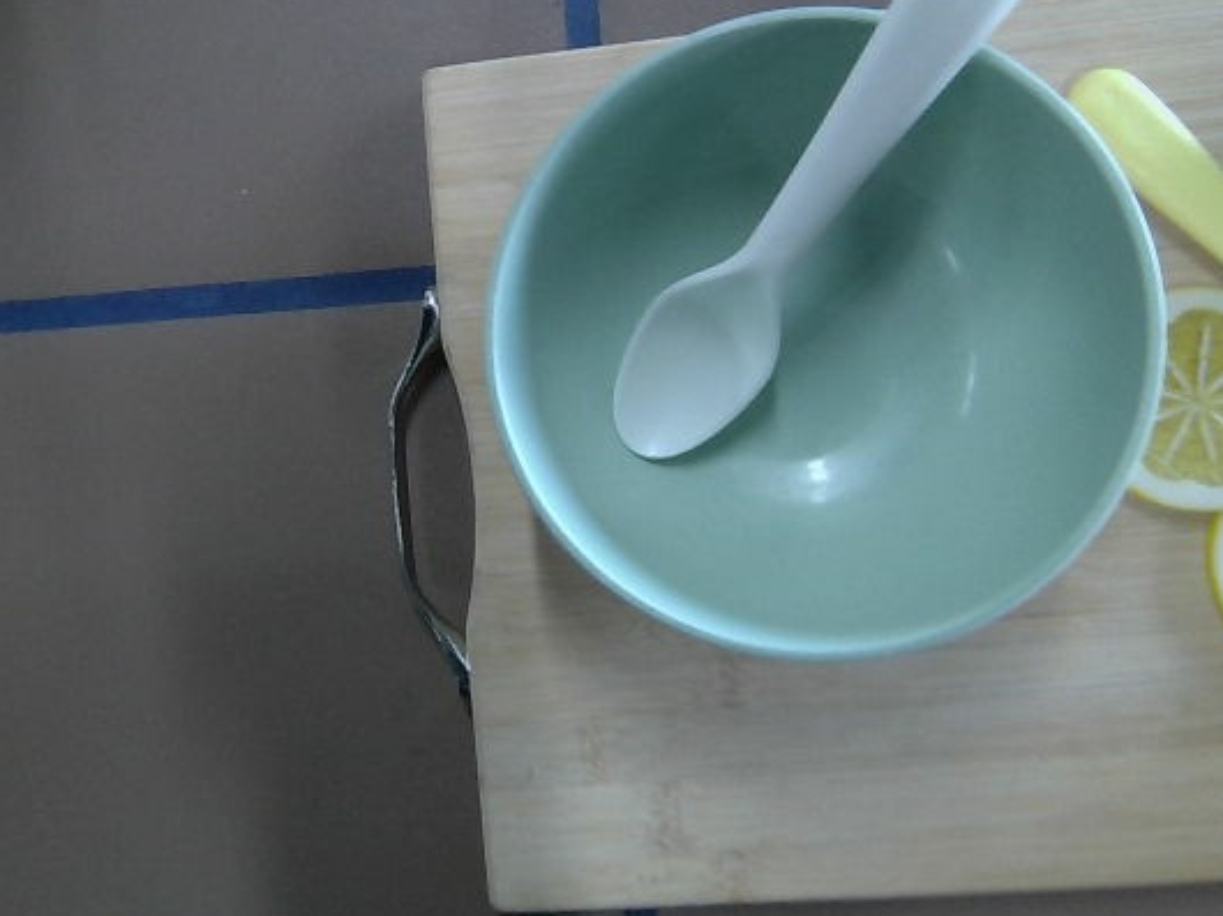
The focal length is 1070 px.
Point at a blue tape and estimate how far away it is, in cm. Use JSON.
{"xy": [377, 287], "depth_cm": 32.2}
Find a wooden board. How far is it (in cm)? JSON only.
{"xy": [1062, 748], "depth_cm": 28.1}
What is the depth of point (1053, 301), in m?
0.235
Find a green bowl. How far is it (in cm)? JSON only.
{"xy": [944, 432], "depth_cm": 25.5}
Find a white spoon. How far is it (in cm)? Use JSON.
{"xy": [704, 344], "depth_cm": 26.0}
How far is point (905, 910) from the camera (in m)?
0.297
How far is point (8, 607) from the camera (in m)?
0.329
